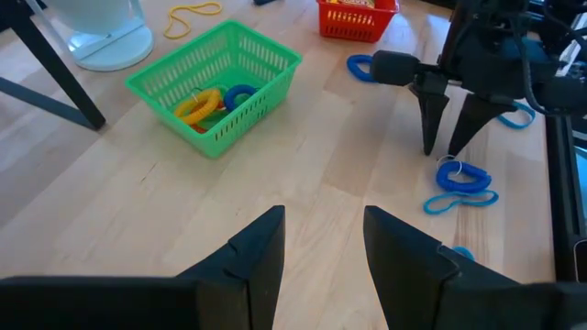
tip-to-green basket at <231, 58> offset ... Left 9.4 cm, up 5.8 cm and forward 30.9 cm.
